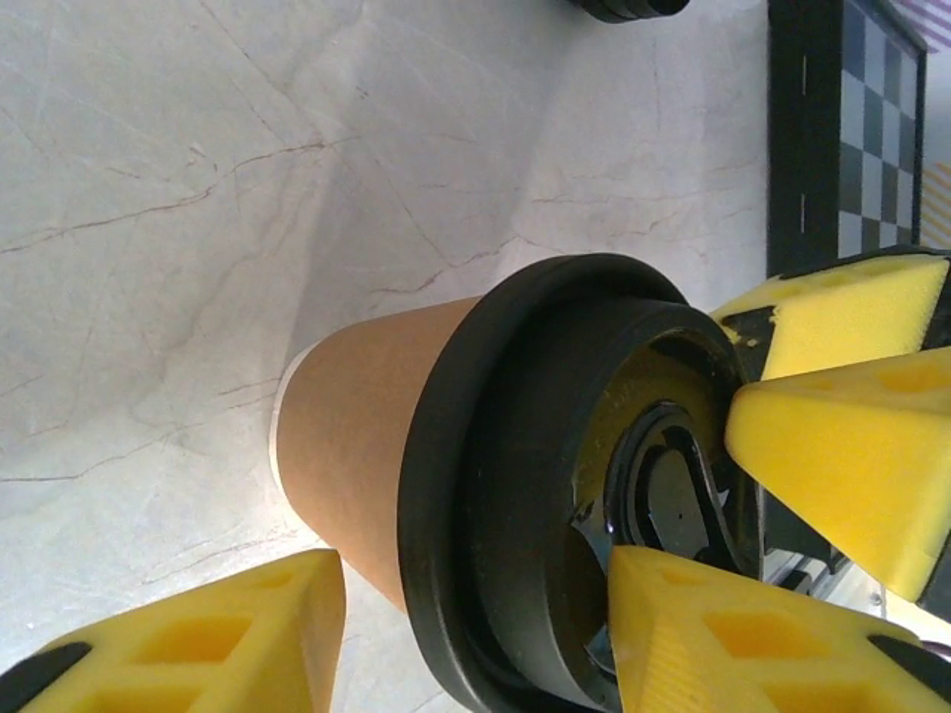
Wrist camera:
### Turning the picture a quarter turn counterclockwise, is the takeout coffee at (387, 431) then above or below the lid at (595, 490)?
below

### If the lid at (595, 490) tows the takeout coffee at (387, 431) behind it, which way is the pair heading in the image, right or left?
right

